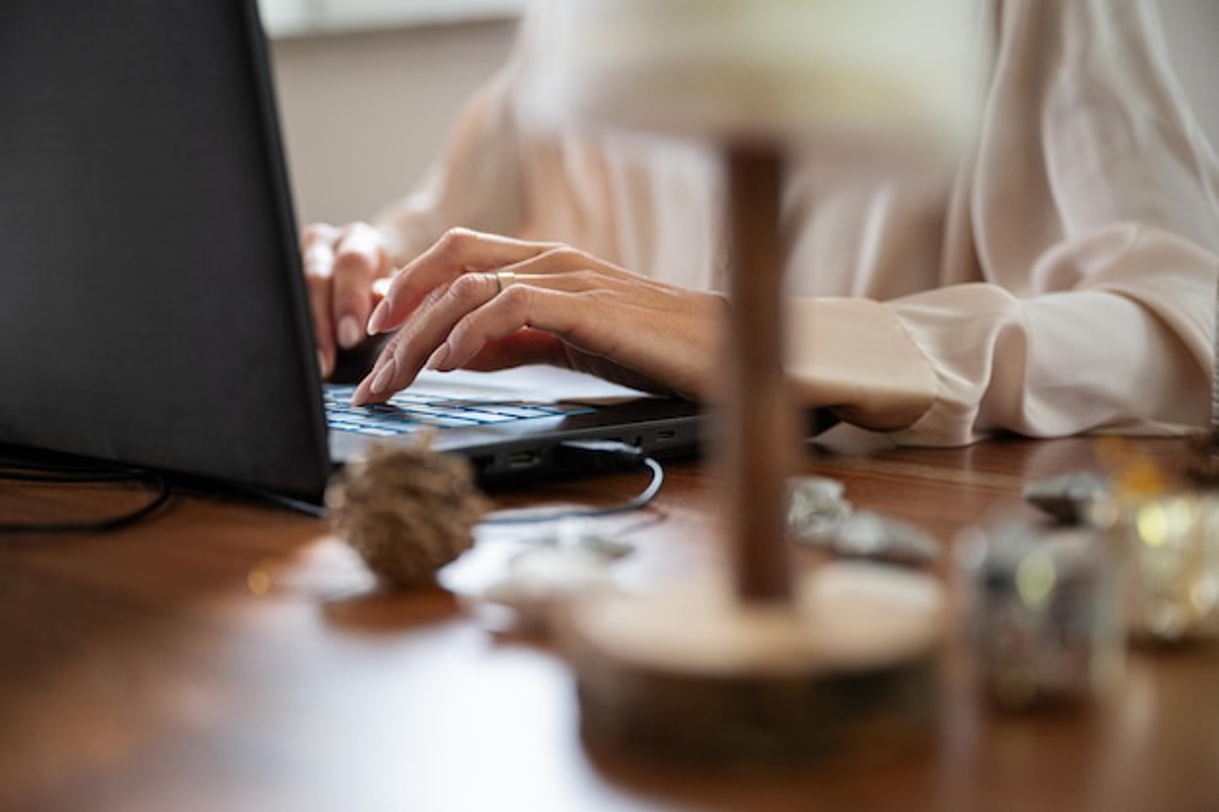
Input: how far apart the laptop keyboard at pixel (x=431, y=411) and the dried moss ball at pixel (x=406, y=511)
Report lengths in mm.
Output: 323
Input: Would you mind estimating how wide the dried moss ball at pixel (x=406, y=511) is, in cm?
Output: 6.4
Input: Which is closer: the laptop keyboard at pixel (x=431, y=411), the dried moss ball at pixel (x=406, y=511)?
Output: dried moss ball
